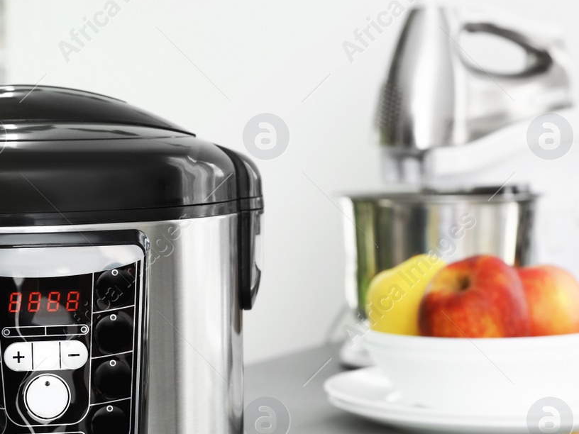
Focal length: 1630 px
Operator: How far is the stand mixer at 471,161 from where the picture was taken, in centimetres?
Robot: 154.1 cm
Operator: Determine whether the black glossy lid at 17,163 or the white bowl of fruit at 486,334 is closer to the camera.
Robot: the black glossy lid
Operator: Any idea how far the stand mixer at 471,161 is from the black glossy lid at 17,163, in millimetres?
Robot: 760 mm
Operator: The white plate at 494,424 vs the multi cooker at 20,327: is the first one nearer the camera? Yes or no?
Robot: no
